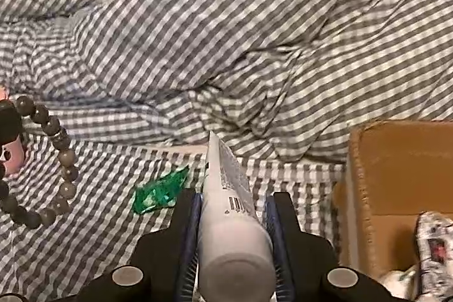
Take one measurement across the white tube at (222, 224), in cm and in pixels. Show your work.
True span ≈ 1.7 cm
Endpoints: (199, 224), (262, 224)
Span in the image = 262 − 199 = 63 px
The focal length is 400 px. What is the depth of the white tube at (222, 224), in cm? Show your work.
Distance = focal length × true span ÷ span in the image = 400 × 1.7 ÷ 63 = 10.8 cm
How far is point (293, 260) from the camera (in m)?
0.086
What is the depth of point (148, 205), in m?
0.504
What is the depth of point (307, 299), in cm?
7.2
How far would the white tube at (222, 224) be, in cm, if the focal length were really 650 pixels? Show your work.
Distance = focal length × true span ÷ span in the image = 650 × 1.7 ÷ 63 = 17.5 cm
